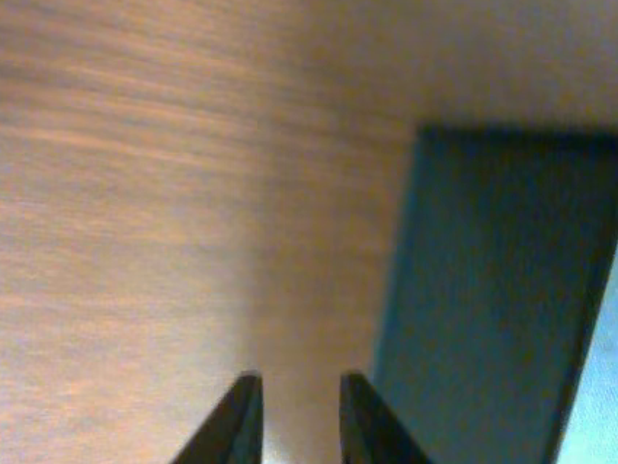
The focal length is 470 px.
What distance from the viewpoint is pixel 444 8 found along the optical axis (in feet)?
0.57

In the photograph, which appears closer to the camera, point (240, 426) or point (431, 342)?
point (240, 426)

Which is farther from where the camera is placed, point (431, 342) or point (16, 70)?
point (431, 342)

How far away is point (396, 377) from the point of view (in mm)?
182

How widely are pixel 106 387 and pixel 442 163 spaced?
0.457ft

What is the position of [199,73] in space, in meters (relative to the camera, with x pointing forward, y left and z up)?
(0.147, 0.034, 0.050)

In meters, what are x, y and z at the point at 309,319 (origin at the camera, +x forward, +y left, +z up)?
(0.182, 0.000, -0.034)

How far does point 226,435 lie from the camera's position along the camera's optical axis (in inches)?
2.63

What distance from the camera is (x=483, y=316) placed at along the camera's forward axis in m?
0.14

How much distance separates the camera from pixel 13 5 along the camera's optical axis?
0.13m

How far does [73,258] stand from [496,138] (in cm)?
13.6

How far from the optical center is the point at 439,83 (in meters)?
0.18

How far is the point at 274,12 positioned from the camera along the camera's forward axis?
0.15 m

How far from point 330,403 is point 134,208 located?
0.11 m

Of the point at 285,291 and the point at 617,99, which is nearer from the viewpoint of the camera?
the point at 285,291

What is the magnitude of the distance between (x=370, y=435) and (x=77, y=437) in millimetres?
133

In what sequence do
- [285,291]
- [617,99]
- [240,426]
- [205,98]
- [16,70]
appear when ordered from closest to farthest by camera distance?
1. [240,426]
2. [16,70]
3. [205,98]
4. [285,291]
5. [617,99]

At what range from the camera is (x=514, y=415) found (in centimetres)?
13.0

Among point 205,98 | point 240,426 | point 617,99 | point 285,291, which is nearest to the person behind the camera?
point 240,426

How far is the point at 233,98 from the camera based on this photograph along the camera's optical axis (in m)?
0.15

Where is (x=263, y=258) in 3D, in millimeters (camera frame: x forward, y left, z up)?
(169, 16, -9)

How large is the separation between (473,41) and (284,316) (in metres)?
0.13

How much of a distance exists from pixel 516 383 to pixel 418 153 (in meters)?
0.09
